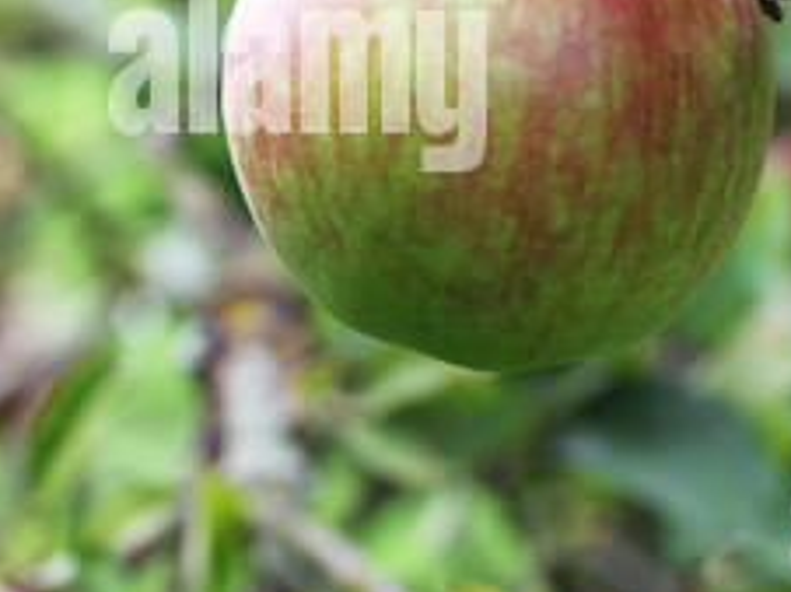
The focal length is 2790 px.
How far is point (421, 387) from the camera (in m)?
0.60
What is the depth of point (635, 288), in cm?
37.7
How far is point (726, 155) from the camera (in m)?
0.37
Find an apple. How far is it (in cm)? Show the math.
Pixel: (526, 64)
Endpoints: (225, 78), (764, 141)
Size in pixels = √((764 - 225)² + (141 - 78)²) = 543 px
Physical size ≈ 7.2 cm
Depth = focal length · physical size / size in pixels = 2790 · 7.2 / 543 = 37.0 cm
